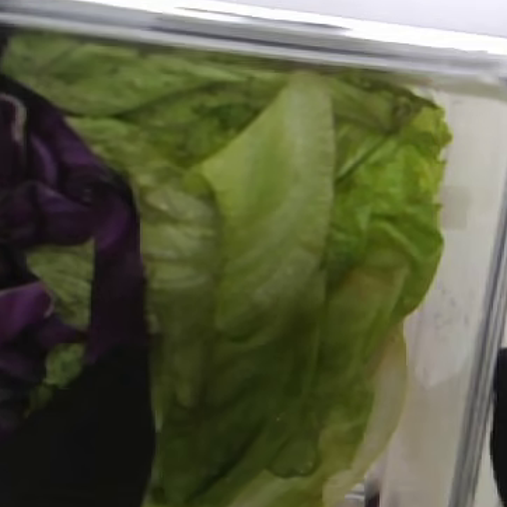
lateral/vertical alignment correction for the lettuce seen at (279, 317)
Move 0.9 centimeters left and 0.3 centimeters up.
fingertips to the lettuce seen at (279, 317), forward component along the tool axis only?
Close to 2.2 centimeters.
